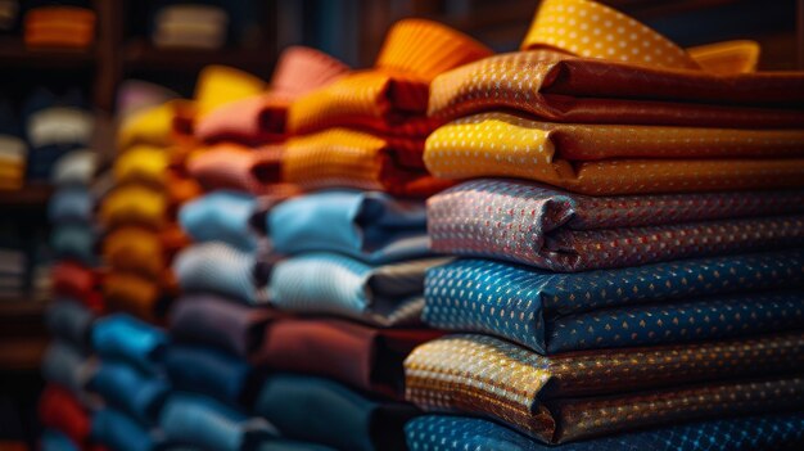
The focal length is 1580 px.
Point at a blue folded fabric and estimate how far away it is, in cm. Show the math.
Position in the image: (351, 225)
Edge pixels: (266, 221), (425, 230)
Size in pixels = sqrt((425 - 266)^2 + (230 - 221)^2) = 159 px
Physical size: about 18.0 cm
Depth = focal length * physical size / size in pixels = 1580 * 18.0 / 159 = 178.9 cm
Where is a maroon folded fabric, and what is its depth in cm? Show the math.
Position in the image: (343, 352)
Edge pixels: (263, 343), (442, 334)
Size in pixels = sqrt((442 - 263)^2 + (343 - 334)^2) = 179 px
Physical size: about 20.0 cm
Depth = focal length * physical size / size in pixels = 1580 * 20.0 / 179 = 176.5 cm
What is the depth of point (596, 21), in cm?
161.6
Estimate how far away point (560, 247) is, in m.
1.48
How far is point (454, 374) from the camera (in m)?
1.57
